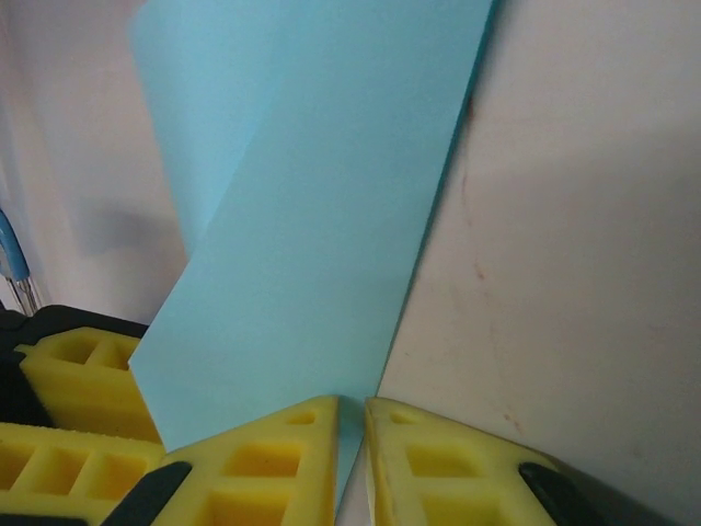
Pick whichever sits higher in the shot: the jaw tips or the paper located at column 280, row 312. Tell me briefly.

The paper located at column 280, row 312 is higher in the shot.

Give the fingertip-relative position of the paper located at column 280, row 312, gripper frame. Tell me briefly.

1.5 centimeters to the left, 2.5 centimeters up and 0.2 centimeters forward to get there.

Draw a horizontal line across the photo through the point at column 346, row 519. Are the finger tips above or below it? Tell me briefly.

In the photo, the finger tips are above the point at column 346, row 519.

